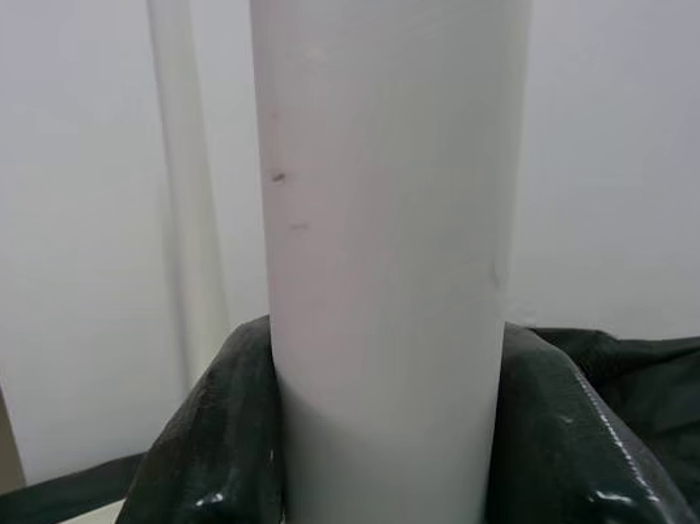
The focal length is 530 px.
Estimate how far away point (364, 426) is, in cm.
6.7
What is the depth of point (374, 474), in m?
0.069
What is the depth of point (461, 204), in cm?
6.2
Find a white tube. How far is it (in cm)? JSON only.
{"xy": [389, 98], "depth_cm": 5.8}
